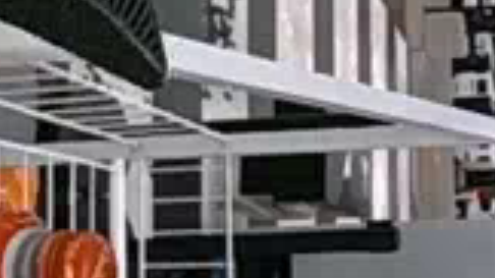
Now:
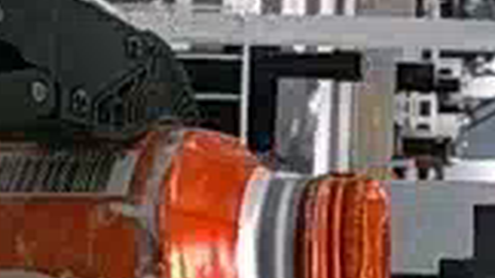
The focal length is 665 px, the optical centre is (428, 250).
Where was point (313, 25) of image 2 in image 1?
[275, 139]
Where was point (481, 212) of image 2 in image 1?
out of view
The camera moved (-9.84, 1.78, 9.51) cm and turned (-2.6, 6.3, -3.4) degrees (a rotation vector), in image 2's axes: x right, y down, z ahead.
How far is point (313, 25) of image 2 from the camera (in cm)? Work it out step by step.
Same point in image 1: (275, 139)
Lens distortion: small
Corrected for the turn = (275, 139) rotated by (2.6, -6.3, 3.4) degrees = (202, 92)
Shift in x = 202 − 313 = -111 px
Pixels from centre = 202 − 428 = -226 px
Depth = (focal length × move right − pixels from centre × move ahead) / shift = (665 × (-9.84) − (-226) × 9.51) / (-111) = (-6543.6 − (-2149.26)) / (-111) = -4394.34 / (-111) = 39.6 cm
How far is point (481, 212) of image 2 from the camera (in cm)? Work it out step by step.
Same point in image 1: out of view, so can't triangulate
Depth by eye ≈ 143.2 cm
